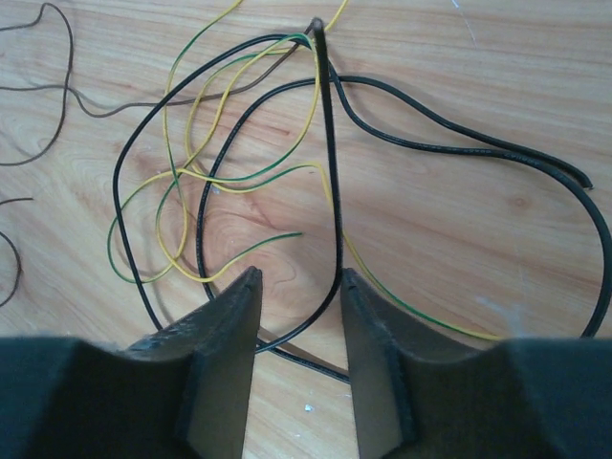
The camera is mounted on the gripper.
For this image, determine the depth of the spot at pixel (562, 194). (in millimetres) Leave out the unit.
125

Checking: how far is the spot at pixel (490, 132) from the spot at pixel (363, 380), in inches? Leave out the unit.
4.0

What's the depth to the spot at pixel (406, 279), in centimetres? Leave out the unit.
14.3

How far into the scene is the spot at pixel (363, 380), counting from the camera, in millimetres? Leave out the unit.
92

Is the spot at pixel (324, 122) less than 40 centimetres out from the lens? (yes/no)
Yes

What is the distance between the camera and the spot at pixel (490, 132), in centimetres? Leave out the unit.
13.8

